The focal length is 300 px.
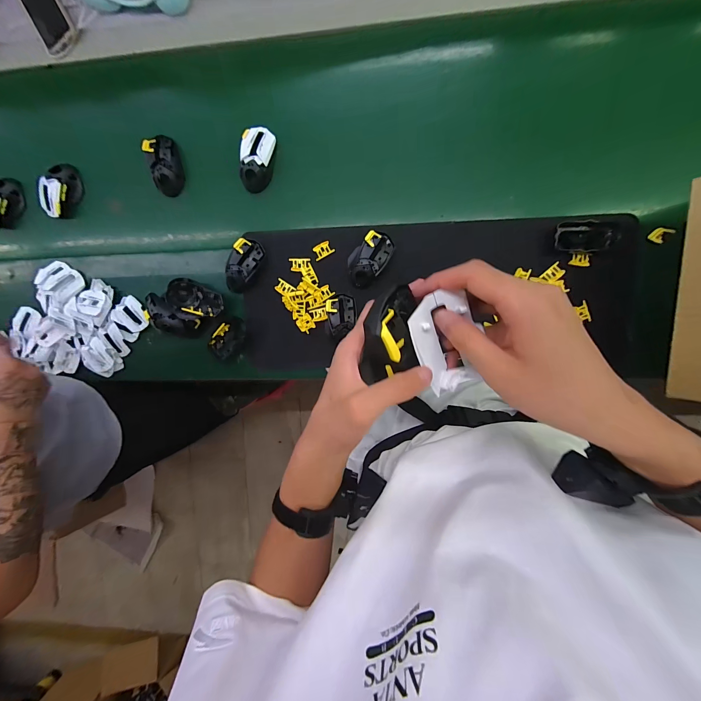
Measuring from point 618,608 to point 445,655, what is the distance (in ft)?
0.31

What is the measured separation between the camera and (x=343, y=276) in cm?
64.5

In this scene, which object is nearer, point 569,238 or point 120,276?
point 569,238

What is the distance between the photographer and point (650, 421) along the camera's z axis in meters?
0.19

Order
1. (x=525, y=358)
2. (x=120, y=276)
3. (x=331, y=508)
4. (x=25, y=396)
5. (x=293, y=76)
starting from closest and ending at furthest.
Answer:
(x=525, y=358) < (x=331, y=508) < (x=25, y=396) < (x=293, y=76) < (x=120, y=276)

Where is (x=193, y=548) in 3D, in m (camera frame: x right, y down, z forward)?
(-0.921, 1.161, 1.753)

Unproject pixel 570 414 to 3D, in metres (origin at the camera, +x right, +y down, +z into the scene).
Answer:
(0.137, 0.040, 0.185)

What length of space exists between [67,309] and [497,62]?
3.538 ft

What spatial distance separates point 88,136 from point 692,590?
1.16 metres

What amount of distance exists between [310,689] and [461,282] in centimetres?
26.4

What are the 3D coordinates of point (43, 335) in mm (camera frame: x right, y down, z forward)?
(-768, -38, 747)

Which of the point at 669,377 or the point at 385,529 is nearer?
the point at 385,529

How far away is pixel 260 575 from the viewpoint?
29.5cm

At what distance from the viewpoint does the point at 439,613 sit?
168 millimetres

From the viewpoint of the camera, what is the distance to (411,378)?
8.66 inches

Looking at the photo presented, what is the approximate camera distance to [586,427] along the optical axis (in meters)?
0.19

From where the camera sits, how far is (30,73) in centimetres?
65.5

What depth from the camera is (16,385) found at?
47.0 centimetres

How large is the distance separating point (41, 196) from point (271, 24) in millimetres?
636

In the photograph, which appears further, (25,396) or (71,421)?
(71,421)

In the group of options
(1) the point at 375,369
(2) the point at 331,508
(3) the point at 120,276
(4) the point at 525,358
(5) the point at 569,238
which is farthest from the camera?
(3) the point at 120,276

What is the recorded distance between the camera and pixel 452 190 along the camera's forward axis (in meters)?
0.62

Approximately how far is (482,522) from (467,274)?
7.15 inches
